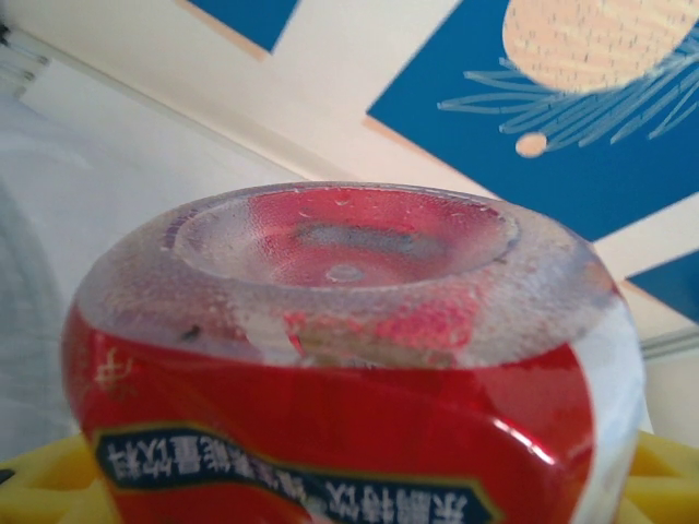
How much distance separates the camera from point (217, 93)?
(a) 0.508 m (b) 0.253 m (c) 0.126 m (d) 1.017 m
a
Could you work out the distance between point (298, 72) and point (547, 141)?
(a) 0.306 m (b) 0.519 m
a
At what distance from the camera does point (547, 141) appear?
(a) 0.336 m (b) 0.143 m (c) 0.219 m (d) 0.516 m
d
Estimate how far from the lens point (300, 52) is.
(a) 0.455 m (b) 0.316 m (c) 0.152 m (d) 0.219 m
a
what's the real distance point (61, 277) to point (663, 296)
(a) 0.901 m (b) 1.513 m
a
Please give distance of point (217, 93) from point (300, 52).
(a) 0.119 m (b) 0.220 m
a
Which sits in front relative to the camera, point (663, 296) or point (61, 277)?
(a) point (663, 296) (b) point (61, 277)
b
